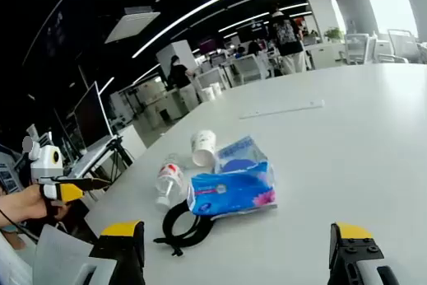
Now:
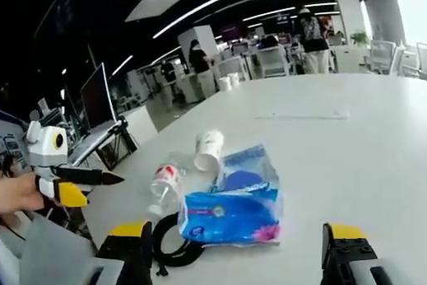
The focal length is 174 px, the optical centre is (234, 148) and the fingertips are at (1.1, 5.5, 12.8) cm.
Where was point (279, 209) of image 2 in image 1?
[271, 178]
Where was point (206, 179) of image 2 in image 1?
[205, 171]
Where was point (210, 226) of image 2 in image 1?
[215, 202]
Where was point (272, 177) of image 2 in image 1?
[262, 158]
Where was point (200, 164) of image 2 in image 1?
[198, 160]
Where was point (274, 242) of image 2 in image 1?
[272, 205]
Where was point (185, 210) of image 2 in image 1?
[192, 192]
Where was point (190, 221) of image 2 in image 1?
[198, 201]
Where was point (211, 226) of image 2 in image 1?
[216, 201]
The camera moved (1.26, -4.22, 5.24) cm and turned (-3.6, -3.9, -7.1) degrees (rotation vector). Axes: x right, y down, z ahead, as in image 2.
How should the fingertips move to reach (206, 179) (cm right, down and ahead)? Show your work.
Same point in image 1: (205, 171)
Lens distortion: small
With the camera's turn undone = (205, 171) rotated by (3.6, 3.9, 7.1) degrees = (215, 157)
Disparity in y = 157 - 179 = -22 px
Pixels from centre = 157 - 148 = 9 px
Depth = (focal length · move down - pixels from centre · move ahead) / disparity = (174 · (-4.22) - 9 · 5.24) / (-22) = (-734.28 - 47.16) / (-22) = -781.44 / (-22) = 35.5 cm
Right of the camera ≈ -5.7 cm
Down from the camera ≈ 6.5 cm
Offset = (right, down, depth) - fingertips = (-5.7, 6.5, 35.5) - (1.1, 5.5, 12.8) = (-6.8, 1.0, 22.7) cm
Between the fingers? no
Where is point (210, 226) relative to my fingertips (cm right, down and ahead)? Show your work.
Same point in image 1: (215, 202)
Lens distortion: too large to triangulate
Depth ≈ 21.4 cm
Right of the camera ≈ -3.2 cm
Down from the camera ≈ 10.4 cm
Offset = (right, down, depth) - fingertips = (-3.2, 10.4, 21.4) - (1.1, 5.5, 12.8) = (-4.3, 4.9, 8.6) cm
Between the fingers? no
